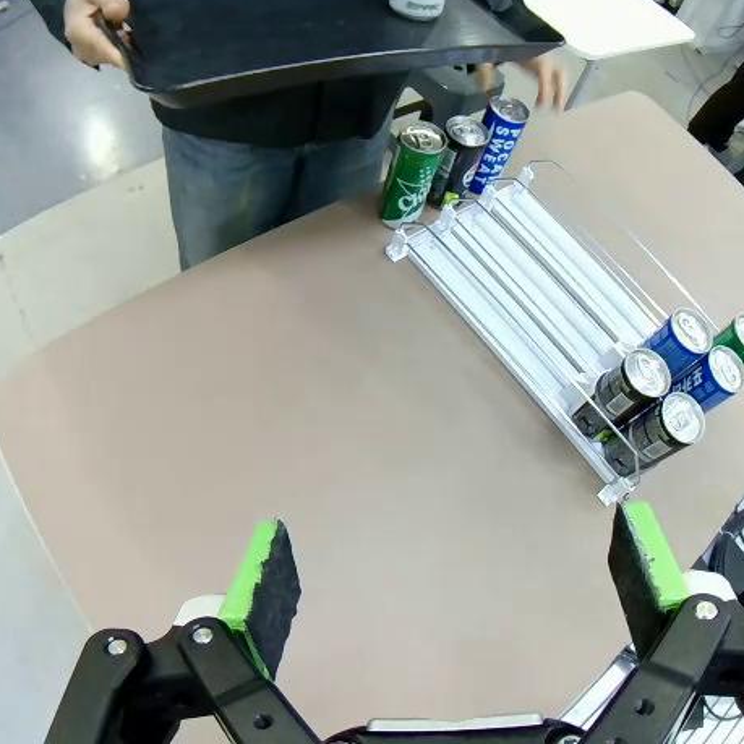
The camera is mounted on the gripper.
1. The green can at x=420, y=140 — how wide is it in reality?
The green can at x=420, y=140 measures 4.8 cm across.
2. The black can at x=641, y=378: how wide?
The span of the black can at x=641, y=378 from edge to edge is 4.9 cm.
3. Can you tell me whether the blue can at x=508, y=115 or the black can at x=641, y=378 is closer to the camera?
Looking at the blue can at x=508, y=115 and the black can at x=641, y=378, the camera sits closer to the black can.
